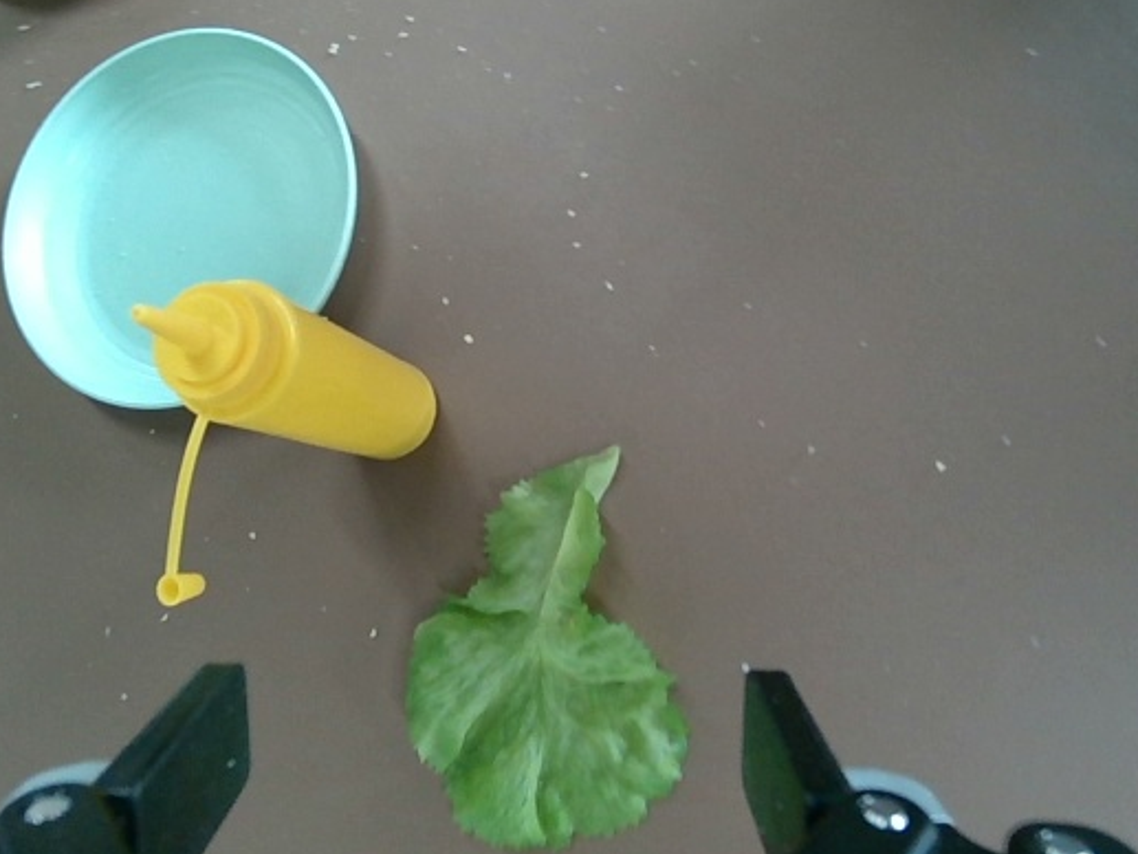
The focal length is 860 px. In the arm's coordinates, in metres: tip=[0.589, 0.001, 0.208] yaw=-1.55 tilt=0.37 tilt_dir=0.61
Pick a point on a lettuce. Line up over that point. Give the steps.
Lettuce: at (542, 687)
Going straight down, the gripper lands at: (637, 607)
Offset right in the image ≈ -0.041 m
Offset up in the image ≈ -0.032 m
Image right, in the arm's axes = (cos(yaw), sin(yaw)) = (cos(-1.55), sin(-1.55)) = (0.021, -1.000)
Image up, in the arm's axes = (-sin(yaw), cos(yaw)) = (1.000, 0.021)
Move = offset right · image right + offset up · image up = -0.041 · (0.021, -1.000) + (-0.032) · (1.000, 0.021) = (-0.033, 0.040) m
Target = tip + move = (0.589, 0.001) + (-0.033, 0.040) = (0.556, 0.041) m
Length of the move = √((-0.033)² + 0.040²) = 0.052 m
Lined up already (within 0.02 m)? 0.052 ≥ 0.02, so no
